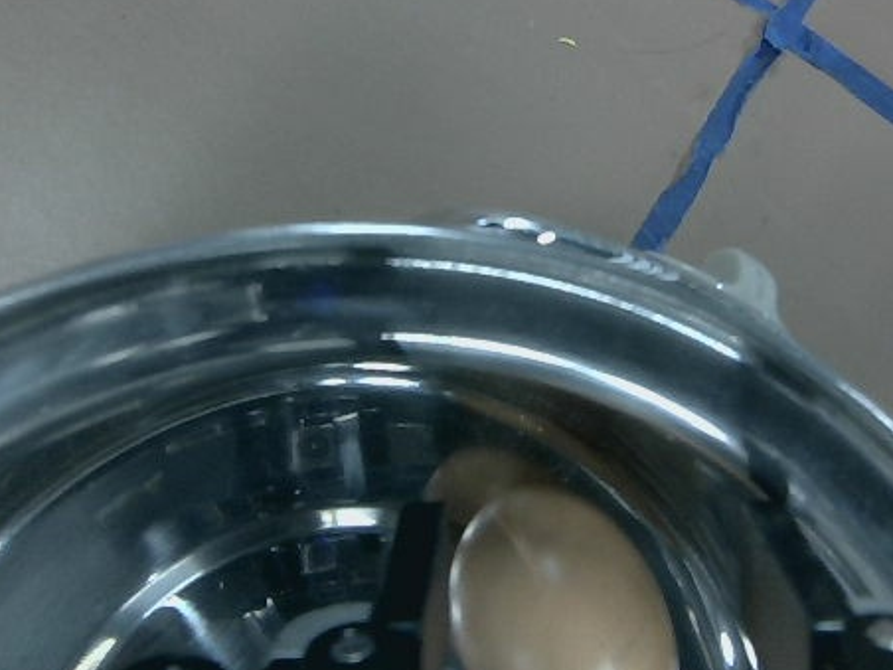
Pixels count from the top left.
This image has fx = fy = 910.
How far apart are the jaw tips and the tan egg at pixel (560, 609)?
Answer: 0.017 m
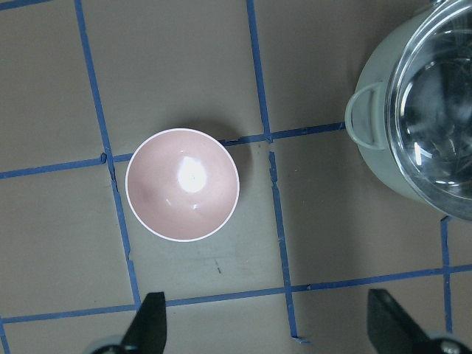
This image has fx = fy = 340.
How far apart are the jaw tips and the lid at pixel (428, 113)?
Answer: 0.377 m
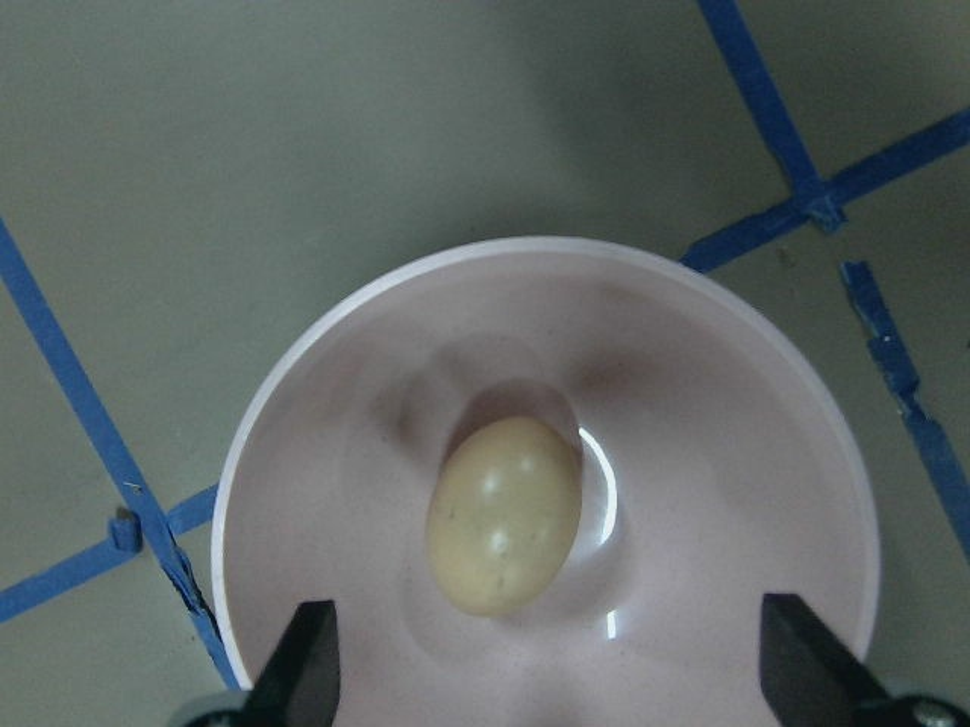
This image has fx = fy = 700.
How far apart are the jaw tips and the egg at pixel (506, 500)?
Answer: 0.035 m
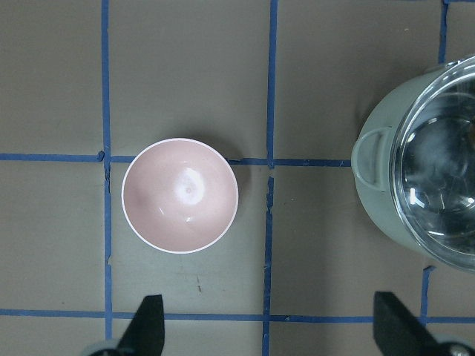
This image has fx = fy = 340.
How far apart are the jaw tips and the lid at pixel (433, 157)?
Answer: 0.383 m
